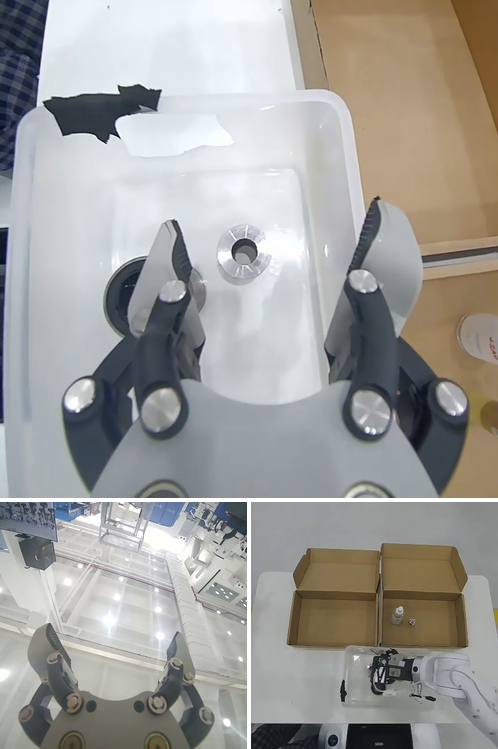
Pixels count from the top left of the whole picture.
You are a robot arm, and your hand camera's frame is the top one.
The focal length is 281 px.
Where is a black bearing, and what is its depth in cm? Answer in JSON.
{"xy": [115, 295], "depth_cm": 16.6}
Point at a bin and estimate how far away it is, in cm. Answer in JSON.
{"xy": [26, 226], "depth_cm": 15.0}
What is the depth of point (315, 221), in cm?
24.8
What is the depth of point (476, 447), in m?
0.22
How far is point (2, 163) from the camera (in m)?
0.41
